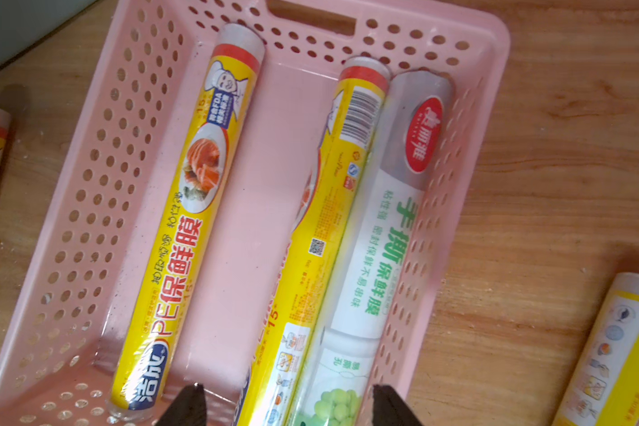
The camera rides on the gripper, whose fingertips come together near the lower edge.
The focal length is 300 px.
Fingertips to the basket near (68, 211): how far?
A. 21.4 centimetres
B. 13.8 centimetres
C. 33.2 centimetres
A
